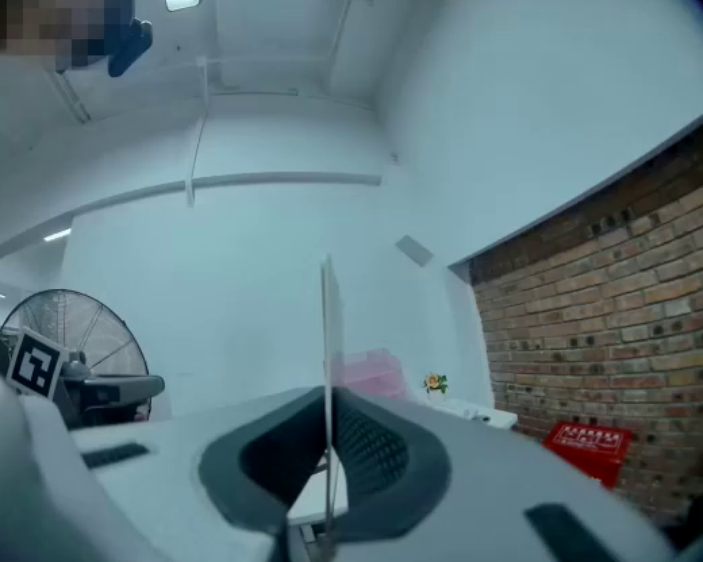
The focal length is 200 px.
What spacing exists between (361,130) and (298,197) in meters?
0.82

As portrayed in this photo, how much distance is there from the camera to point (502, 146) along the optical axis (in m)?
0.68

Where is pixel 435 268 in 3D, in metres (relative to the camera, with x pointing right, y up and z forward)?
(0.495, 0.077, 1.156)

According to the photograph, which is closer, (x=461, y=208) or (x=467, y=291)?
(x=461, y=208)

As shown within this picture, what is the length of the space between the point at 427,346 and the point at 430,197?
87.3 centimetres

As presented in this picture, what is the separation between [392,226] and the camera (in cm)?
127.4

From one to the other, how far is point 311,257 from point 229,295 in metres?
0.47

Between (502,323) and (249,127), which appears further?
(249,127)

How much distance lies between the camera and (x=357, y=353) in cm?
100.4

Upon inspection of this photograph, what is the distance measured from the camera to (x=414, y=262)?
1253mm

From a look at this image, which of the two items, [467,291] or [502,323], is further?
[467,291]

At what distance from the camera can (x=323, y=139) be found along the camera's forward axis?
1.26 metres

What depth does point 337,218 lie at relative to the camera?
3.890 feet

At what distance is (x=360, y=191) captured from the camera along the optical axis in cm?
129.3

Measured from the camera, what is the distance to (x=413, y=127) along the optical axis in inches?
45.67

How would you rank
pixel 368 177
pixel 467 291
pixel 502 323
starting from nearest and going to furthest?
pixel 502 323
pixel 467 291
pixel 368 177

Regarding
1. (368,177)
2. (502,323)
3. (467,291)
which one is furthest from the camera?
(368,177)

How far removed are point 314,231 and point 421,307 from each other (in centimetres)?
76.1

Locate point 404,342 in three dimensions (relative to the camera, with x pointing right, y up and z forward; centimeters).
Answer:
(29.9, -34.0, 109.1)

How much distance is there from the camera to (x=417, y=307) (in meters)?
1.17

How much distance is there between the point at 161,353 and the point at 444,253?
1571 millimetres

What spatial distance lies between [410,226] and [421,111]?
76.5 cm

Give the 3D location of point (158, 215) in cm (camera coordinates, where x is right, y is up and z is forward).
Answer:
(-111.3, 40.0, 88.1)
